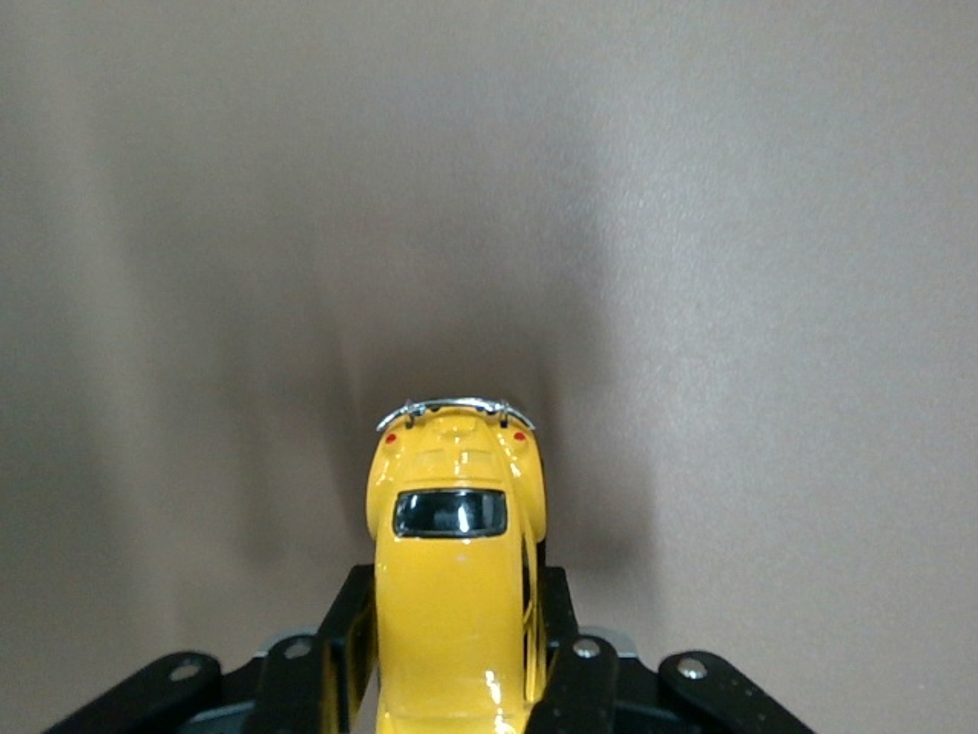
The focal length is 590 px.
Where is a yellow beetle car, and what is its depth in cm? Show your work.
Position in the image: (456, 503)
Opposite edges: (375, 565), (537, 565)
Span in pixels = 537 − 375 = 162 px
Physical span ≈ 3.7 cm
Depth = focal length × physical span ÷ span in pixels = 590 × 3.7 ÷ 162 = 13.5 cm
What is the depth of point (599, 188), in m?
0.150
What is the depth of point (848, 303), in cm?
15.0
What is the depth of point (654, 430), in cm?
15.7
